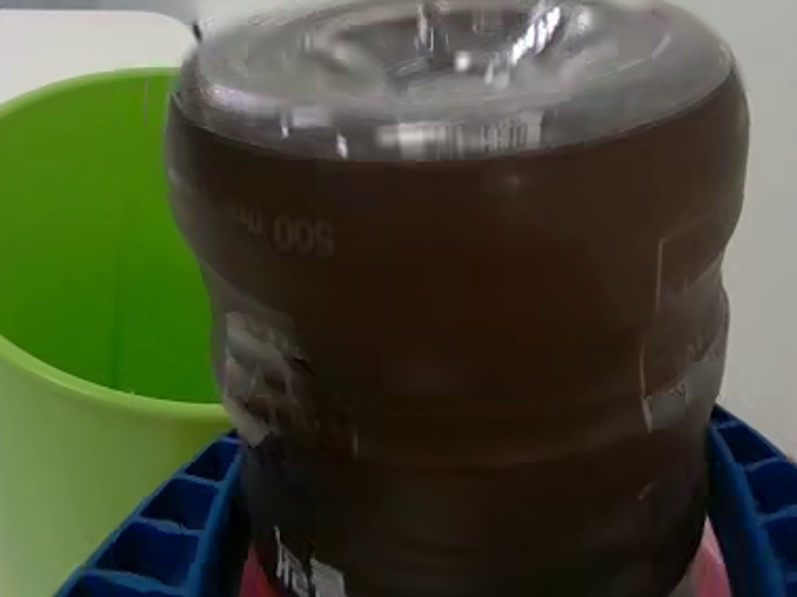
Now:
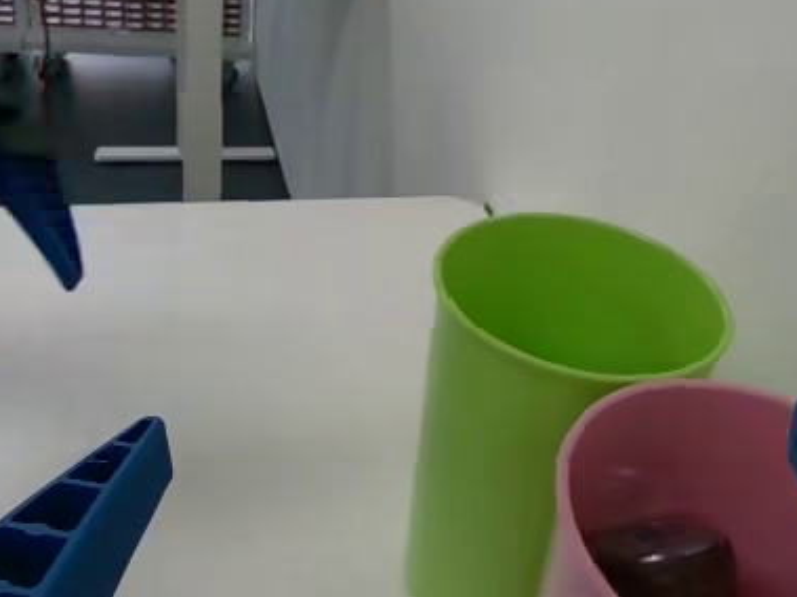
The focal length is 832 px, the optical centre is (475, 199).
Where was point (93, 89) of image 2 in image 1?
out of view
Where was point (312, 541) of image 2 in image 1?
out of view
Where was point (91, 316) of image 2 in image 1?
out of view
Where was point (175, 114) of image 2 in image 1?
out of view
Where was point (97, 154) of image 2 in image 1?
out of view
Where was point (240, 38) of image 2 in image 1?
out of view
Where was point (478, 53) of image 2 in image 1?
out of view
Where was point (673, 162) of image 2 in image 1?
out of view
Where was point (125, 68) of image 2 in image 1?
out of view
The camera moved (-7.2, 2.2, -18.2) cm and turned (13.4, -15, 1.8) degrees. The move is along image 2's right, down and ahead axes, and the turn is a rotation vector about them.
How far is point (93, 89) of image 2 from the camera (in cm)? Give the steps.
In image 1: out of view, so can't triangulate
Estimated depth ≈ 309.1 cm
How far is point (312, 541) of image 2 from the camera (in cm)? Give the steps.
In image 1: out of view, so can't triangulate
Estimated depth ≈ 54.3 cm
